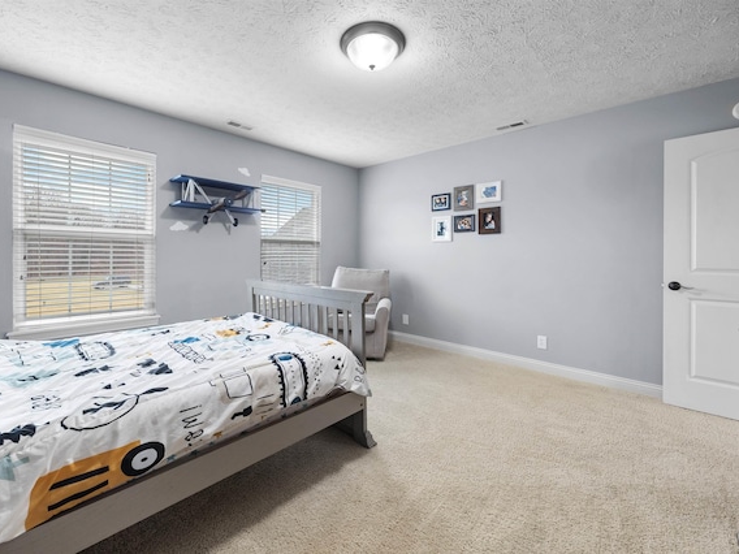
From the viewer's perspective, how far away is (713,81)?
259 cm

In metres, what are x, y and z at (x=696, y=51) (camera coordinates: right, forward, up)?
(1.99, 2.20, 1.37)

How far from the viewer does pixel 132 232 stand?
286 cm

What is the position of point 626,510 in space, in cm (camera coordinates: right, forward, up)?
(115, 161, -105)

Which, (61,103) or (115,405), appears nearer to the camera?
(115,405)

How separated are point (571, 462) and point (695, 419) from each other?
1.25m

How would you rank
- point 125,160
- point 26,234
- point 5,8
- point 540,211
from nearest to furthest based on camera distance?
point 5,8
point 26,234
point 125,160
point 540,211

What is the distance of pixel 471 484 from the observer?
1.76m

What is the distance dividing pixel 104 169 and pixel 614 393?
4.54m

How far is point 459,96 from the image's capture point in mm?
2773

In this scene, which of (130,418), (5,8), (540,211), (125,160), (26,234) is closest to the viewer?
(130,418)

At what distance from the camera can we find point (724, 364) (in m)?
2.53

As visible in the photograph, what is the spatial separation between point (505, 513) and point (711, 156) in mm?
2783

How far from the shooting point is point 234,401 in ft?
4.68

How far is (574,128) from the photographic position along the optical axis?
127 inches

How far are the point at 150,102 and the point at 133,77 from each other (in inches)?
16.1

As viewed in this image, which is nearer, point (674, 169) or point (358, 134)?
point (674, 169)

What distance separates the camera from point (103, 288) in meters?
2.76

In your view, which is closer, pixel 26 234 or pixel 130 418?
pixel 130 418

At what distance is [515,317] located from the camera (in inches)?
143

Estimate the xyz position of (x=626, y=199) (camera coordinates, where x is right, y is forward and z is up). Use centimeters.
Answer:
(213, 299, 65)

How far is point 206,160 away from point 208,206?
1.61 feet

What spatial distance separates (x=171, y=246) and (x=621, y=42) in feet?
11.7
